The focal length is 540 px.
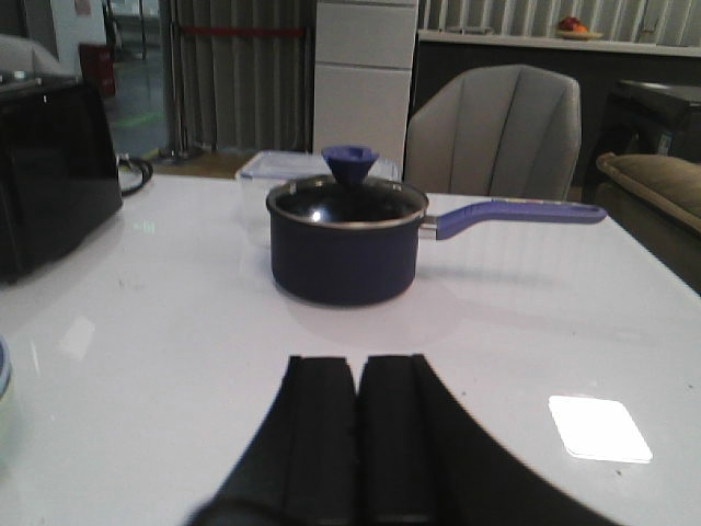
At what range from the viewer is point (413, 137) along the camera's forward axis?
5.056ft

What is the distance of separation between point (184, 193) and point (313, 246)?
0.418 metres

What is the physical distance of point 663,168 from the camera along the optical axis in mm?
1441

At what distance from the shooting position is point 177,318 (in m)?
0.516

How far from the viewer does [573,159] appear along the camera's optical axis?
1.349 meters

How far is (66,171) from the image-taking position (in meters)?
0.604

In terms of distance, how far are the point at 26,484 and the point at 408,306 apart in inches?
14.07

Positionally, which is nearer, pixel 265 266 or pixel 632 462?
pixel 632 462

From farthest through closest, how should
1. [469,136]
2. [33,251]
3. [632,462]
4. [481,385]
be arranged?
[469,136]
[33,251]
[481,385]
[632,462]

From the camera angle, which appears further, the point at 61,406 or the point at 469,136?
the point at 469,136

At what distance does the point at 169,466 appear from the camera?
13.77 inches

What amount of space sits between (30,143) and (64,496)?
36.5cm

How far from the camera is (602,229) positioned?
0.811 meters

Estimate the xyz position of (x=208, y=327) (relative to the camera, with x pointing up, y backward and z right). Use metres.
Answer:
(-0.071, -0.504, -0.129)

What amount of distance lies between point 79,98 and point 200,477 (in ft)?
1.567

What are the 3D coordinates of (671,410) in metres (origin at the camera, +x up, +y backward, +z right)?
(-0.126, -0.427, 0.255)

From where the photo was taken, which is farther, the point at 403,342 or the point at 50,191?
the point at 50,191

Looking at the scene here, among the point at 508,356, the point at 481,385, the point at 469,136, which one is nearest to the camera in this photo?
the point at 481,385

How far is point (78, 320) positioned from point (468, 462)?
1.654 feet

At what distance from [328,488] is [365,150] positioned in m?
0.526

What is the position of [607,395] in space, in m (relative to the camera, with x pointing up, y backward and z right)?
(-0.117, -0.441, 0.211)

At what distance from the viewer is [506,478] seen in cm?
7.6

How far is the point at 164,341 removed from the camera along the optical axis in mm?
479
